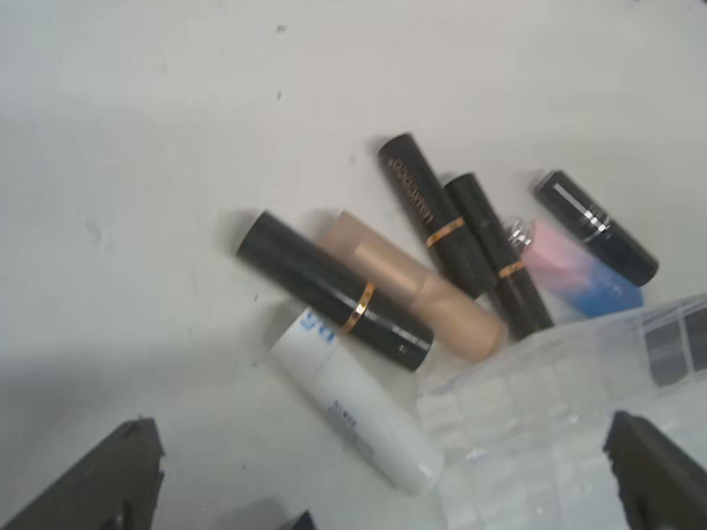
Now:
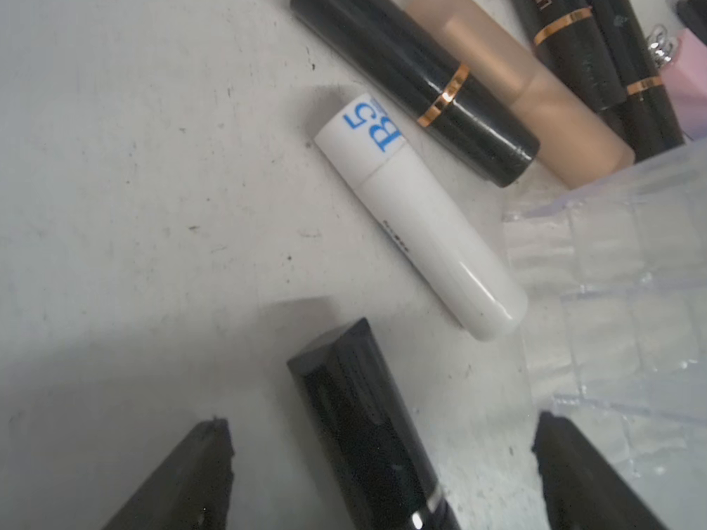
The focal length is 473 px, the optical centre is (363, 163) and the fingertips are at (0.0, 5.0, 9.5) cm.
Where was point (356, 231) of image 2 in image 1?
[304, 426]
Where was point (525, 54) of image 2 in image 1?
[416, 263]
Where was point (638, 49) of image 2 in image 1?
[502, 242]
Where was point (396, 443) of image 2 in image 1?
out of view
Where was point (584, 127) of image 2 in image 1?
[467, 313]
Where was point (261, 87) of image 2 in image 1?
[216, 322]
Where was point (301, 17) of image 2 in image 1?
[245, 261]
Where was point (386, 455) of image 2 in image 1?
out of view
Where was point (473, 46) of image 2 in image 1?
[376, 262]
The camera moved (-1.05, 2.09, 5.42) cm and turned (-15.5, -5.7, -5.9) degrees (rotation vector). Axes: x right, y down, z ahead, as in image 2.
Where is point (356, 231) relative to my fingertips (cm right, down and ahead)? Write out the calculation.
Match in image 1: (304, 426)
Lens distortion: small, but non-square pixels can throw off triangulation
Depth ≈ 13.3 cm
Right of the camera = (x - centre x) * depth / focal length = (356 - 363) * 13.3 / 473 = -0.2 cm
Down from the camera = (y - centre y) * depth / focal length = (231 - 163) * 13.3 / 473 = 1.9 cm
Offset = (right, down, depth) - fingertips = (-0.2, 1.9, 13.3) - (0.0, 5.0, 9.5) = (-0.2, -3.1, 3.8) cm
Between the fingers? no
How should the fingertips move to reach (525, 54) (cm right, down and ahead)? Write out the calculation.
Match in image 1: (416, 263)
Lens distortion: small, but non-square pixels can throw off triangulation
Depth ≈ 15.0 cm
Right of the camera ≈ 5.1 cm
Down from the camera ≈ -3.3 cm
Offset = (right, down, depth) - fingertips = (5.1, -3.3, 15.0) - (0.0, 5.0, 9.5) = (5.1, -8.3, 5.5) cm
Between the fingers? no
